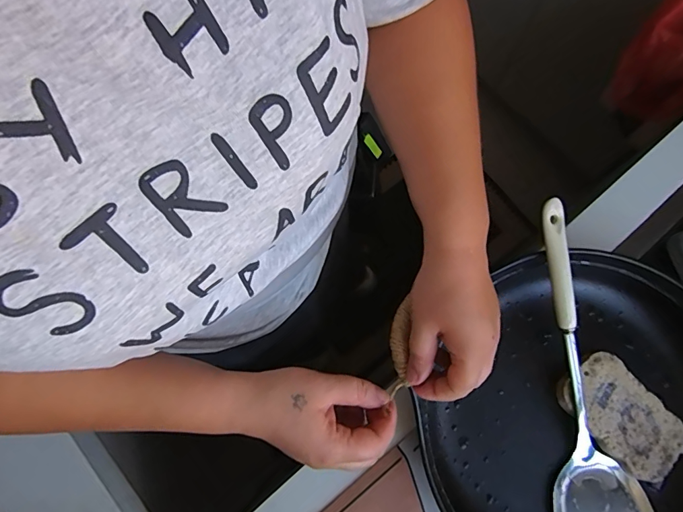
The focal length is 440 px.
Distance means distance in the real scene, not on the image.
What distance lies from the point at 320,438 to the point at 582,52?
41.38 inches

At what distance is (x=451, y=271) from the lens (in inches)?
12.84

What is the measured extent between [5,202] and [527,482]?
46.9cm

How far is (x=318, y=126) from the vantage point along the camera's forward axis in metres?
0.21

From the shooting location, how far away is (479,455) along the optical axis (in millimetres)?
428

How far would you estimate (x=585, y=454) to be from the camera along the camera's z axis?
423 mm

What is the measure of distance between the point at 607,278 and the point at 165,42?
0.46 meters

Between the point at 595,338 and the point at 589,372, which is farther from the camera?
the point at 595,338

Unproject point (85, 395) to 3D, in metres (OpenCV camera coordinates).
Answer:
(-0.174, 0.096, 0.304)

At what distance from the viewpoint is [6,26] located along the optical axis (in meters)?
0.14

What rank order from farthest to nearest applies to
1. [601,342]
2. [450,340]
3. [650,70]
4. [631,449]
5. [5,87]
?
[650,70] > [601,342] > [631,449] > [450,340] > [5,87]

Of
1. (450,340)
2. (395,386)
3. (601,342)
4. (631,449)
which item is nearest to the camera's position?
(450,340)

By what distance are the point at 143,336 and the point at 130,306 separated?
2.5cm

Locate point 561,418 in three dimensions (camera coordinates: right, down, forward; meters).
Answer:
(0.227, 0.168, 0.439)

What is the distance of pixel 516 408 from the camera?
1.460ft

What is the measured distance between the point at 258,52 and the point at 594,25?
1030 mm

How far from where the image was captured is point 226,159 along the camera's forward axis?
0.20m

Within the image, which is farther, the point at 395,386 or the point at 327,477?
the point at 327,477

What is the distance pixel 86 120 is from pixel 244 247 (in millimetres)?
91

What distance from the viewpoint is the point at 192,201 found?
197 mm

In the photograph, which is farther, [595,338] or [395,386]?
[595,338]

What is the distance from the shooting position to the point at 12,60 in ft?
0.47

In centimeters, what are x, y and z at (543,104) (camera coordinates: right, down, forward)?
(51.7, -38.5, 111.1)
